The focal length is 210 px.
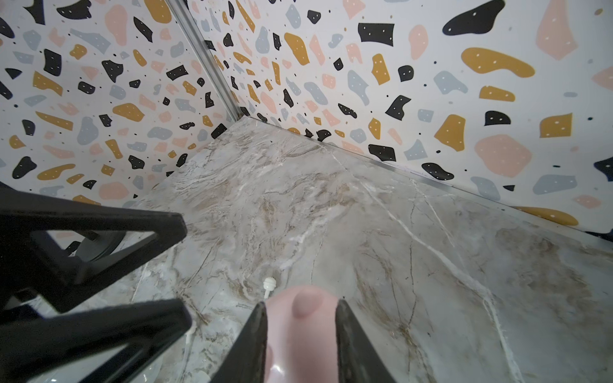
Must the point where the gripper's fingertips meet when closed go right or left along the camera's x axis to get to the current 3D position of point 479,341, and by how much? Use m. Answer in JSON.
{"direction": "right", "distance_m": 0.182}

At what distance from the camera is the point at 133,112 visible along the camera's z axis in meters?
0.567

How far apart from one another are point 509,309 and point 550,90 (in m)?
0.214

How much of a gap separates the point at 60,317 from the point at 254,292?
27.2 cm

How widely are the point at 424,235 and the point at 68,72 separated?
30.25 inches

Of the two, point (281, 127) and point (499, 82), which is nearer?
point (499, 82)

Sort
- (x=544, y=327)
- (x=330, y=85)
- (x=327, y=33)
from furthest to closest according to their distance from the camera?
1. (x=330, y=85)
2. (x=327, y=33)
3. (x=544, y=327)

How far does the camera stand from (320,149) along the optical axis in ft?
1.602

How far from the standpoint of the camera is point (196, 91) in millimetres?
648

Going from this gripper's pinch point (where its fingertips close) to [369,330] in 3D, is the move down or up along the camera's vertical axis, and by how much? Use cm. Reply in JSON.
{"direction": "down", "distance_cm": 10.4}

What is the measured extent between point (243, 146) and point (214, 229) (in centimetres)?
24.9

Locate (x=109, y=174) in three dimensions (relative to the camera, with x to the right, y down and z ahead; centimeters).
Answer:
(-51.9, -3.9, 57.7)

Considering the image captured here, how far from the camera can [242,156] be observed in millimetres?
562

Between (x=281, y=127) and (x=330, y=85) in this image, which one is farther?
(x=281, y=127)

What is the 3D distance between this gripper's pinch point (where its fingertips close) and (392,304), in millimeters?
217

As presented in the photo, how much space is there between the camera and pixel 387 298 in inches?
10.57

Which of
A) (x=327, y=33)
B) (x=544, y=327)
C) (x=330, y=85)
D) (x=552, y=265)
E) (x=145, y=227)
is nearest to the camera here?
(x=145, y=227)

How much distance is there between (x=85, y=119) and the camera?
1.679ft

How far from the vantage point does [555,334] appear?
20.8 centimetres

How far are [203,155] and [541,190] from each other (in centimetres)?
69.8

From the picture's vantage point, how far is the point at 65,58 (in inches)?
18.15

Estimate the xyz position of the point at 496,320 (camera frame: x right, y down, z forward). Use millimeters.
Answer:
(207, 128, 226)

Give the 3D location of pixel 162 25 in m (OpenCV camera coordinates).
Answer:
(-0.354, -0.391, 0.543)

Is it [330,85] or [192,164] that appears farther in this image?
[192,164]

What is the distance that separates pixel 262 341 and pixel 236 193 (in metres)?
0.425

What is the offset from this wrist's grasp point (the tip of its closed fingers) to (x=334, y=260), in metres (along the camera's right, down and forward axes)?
(0.048, 0.047, 0.224)

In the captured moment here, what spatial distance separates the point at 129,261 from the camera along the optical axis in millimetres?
117
